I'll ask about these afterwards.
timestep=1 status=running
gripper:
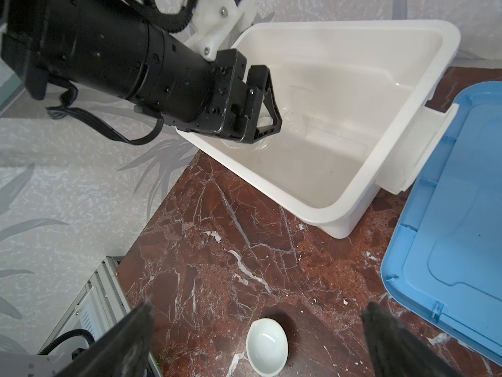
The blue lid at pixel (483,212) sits 0.262 m from the camera.
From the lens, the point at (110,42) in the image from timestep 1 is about 0.128 m away.
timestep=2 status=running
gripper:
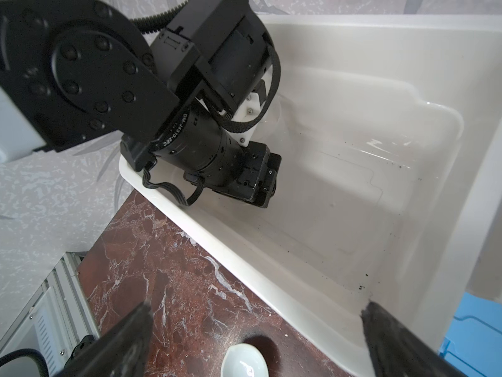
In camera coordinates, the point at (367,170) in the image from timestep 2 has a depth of 0.306 m.
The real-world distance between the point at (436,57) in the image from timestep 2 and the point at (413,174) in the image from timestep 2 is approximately 0.148 m.
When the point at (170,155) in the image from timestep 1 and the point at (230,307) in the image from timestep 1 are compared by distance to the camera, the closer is the point at (230,307) in the image from timestep 1.
